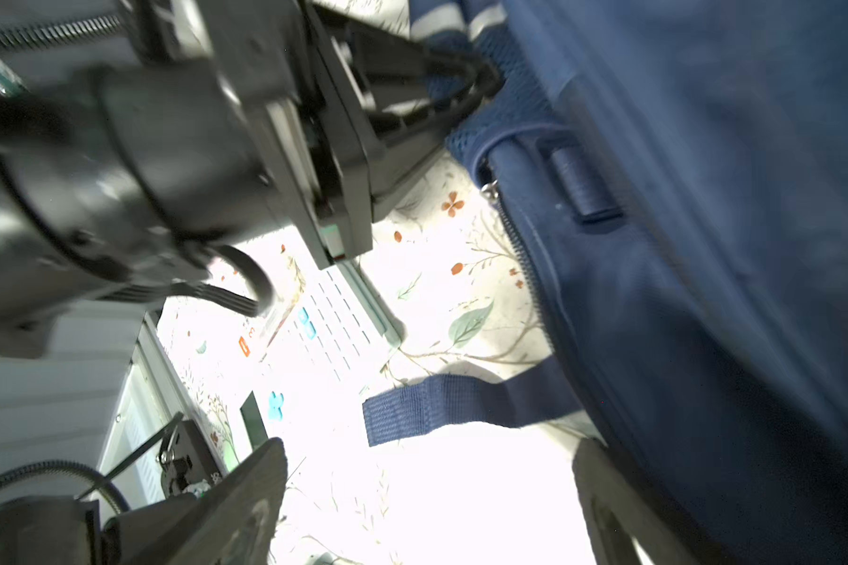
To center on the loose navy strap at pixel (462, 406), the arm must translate right.
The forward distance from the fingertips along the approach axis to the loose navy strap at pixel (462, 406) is 4.5cm.
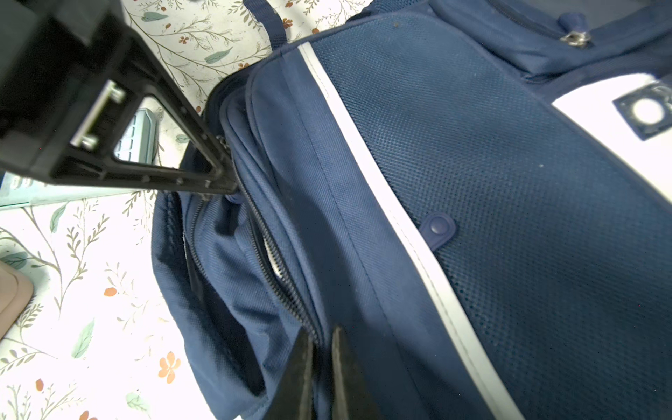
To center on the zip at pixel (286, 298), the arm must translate left.
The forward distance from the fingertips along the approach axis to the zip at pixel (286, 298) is 0.7cm.
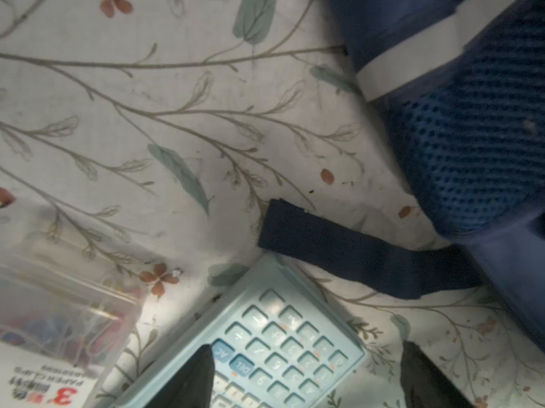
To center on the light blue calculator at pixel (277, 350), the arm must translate left.
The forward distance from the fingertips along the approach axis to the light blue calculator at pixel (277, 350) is 2.3cm.
